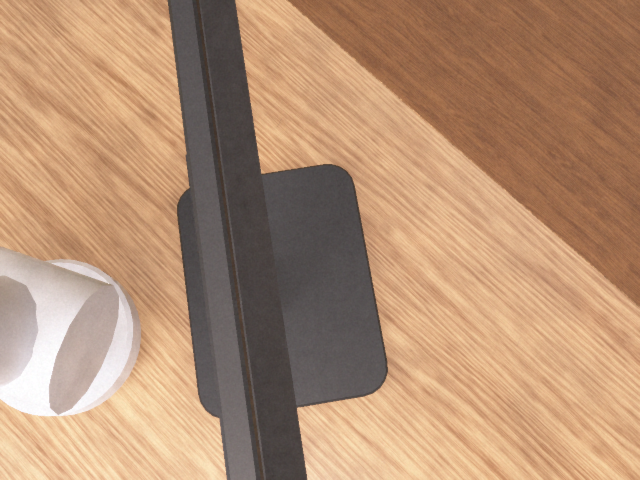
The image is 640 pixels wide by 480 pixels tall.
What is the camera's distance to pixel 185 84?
0.188 metres

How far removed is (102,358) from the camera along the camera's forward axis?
1.861 feet

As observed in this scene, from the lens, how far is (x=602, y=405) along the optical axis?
61.3 centimetres

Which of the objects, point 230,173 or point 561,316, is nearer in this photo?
point 230,173

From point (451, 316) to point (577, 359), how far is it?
11.8 cm

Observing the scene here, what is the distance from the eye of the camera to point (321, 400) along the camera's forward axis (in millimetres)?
606

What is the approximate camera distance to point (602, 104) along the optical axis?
141.8 cm

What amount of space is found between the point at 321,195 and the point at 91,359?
25.1cm

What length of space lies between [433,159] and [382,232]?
0.293ft

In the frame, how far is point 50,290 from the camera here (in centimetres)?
49.4

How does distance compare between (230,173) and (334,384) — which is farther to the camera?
(334,384)

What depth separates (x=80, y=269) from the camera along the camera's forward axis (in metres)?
0.610

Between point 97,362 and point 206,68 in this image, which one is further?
point 97,362

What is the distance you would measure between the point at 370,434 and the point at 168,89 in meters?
0.385

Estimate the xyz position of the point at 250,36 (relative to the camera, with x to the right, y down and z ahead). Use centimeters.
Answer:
(-7.1, -20.8, 70.5)

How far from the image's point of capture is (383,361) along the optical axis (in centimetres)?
61.4

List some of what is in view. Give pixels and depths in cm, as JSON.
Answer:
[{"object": "monitor", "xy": [304, 258], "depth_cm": 63.7}]

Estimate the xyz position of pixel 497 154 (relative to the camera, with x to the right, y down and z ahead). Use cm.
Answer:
(35.8, -17.2, 139.2)
